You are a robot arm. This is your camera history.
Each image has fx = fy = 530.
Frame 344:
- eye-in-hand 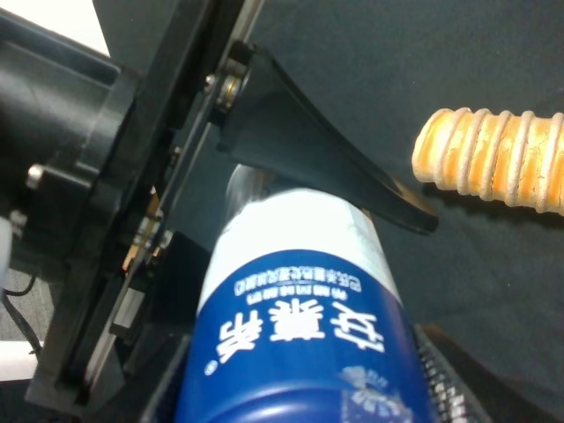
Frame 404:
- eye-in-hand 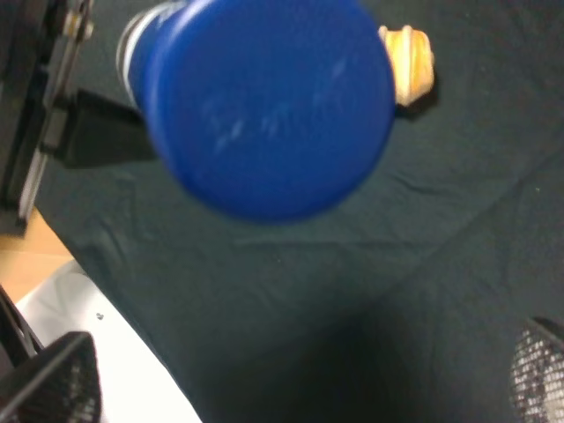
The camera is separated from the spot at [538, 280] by 396 mm.
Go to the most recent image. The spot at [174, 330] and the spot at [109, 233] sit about 111 mm from each other.
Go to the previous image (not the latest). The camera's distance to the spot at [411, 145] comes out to 419 mm.
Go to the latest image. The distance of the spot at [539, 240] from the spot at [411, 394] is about 150 mm.
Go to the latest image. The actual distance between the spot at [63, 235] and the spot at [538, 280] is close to 411 mm.
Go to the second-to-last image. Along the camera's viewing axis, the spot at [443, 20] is 429 mm out.
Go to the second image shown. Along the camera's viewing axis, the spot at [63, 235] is 505 mm out.
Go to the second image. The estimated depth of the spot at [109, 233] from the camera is 491 mm.
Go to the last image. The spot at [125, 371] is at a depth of 596 mm.
